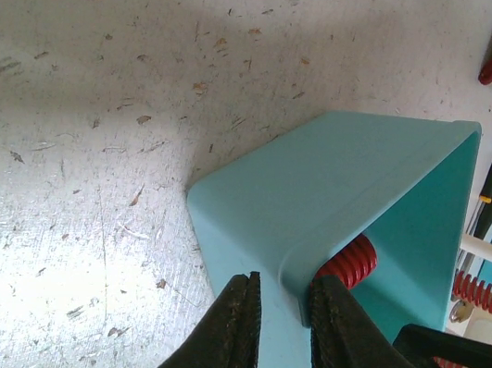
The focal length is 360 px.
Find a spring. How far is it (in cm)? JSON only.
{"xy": [467, 288], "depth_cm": 38.8}
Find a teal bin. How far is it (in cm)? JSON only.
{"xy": [388, 177], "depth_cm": 12.2}
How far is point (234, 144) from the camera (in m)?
0.152
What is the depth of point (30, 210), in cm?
10.6
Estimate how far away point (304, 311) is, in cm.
9.5
